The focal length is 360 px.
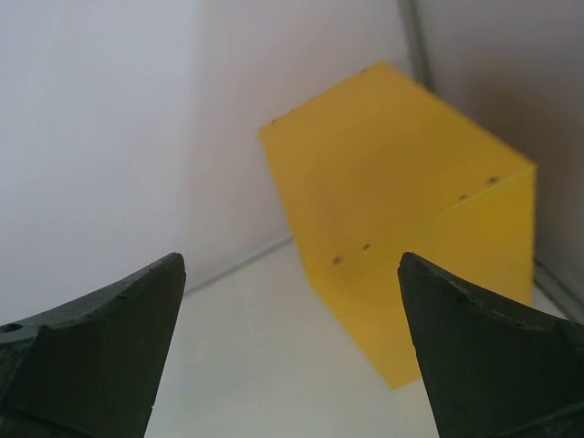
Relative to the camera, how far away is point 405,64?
2.314 ft

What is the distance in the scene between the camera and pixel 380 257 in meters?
0.351

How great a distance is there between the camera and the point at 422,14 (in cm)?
62.1

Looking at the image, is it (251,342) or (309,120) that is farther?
(251,342)

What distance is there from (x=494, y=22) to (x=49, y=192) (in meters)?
0.816

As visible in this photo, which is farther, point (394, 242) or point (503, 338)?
point (394, 242)

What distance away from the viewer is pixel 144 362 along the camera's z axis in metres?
0.108

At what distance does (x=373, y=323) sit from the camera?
1.400 ft

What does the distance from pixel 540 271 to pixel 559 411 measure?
0.667 m

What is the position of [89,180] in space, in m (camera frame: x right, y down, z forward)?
(-0.411, -0.077, 0.708)

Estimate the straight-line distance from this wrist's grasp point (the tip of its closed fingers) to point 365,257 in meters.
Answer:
0.210

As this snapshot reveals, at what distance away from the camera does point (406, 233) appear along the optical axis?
0.339 metres

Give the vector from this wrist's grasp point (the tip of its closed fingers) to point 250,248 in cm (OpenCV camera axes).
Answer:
(-11.3, 6.0, 77.5)

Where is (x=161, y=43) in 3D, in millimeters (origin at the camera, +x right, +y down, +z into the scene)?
(-221, -291, 587)

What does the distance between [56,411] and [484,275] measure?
443 millimetres

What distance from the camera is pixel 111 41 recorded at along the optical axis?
22.38 inches

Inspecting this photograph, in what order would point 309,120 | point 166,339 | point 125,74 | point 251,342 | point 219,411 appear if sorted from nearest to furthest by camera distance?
point 166,339 < point 309,120 < point 125,74 < point 219,411 < point 251,342

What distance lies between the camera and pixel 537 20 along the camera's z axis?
399 millimetres

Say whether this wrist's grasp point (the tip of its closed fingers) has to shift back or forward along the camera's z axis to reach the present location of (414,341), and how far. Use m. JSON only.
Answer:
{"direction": "back", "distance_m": 0.019}

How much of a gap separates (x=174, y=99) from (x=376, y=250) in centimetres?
49.3

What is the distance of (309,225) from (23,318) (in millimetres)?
911

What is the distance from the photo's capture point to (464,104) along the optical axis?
2.134 feet

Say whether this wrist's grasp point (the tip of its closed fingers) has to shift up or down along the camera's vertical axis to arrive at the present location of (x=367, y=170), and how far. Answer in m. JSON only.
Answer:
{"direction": "up", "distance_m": 0.074}

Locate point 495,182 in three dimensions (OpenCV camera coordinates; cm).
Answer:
(18.6, -3.3, 32.8)

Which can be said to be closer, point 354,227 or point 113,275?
point 354,227

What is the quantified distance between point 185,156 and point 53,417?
69.7 centimetres

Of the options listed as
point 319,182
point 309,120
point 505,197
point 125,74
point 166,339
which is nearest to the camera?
point 166,339
